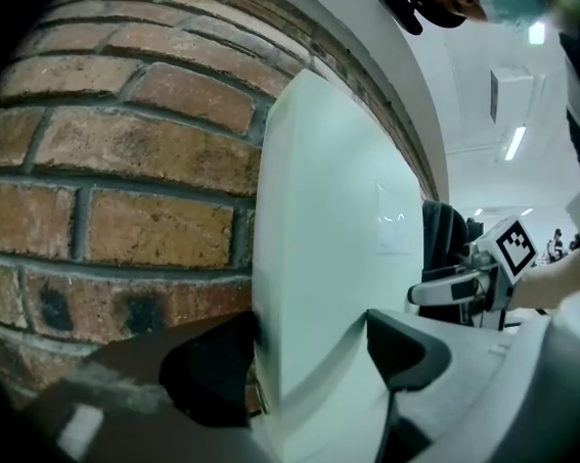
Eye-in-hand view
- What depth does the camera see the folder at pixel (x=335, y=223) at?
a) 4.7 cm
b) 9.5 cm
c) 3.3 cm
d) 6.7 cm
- b)
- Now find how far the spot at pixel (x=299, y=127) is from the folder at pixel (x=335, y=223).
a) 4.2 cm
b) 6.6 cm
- b)
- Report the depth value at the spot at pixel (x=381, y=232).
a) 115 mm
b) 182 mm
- a)
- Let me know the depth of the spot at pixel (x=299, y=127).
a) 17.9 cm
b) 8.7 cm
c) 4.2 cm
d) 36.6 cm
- b)
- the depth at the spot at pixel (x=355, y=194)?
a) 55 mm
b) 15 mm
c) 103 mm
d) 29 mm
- c)
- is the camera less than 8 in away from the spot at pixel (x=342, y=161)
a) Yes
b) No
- a)
